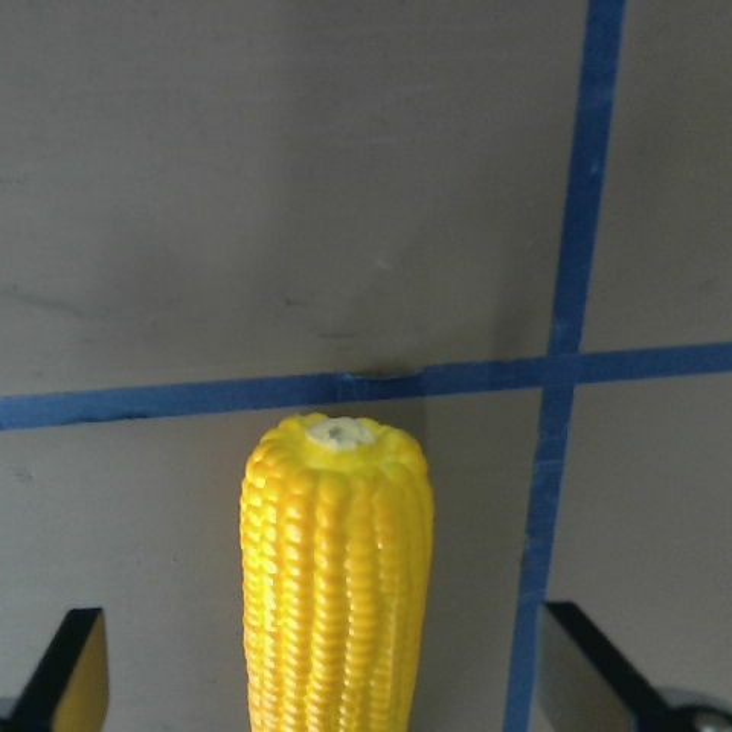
The alignment correction needed for the corn seen at x=336, y=580 in the gripper's own frame is 0.2 inches to the right and 0.2 inches up.
The corn seen at x=336, y=580 has a depth from the camera of 6.7 inches.
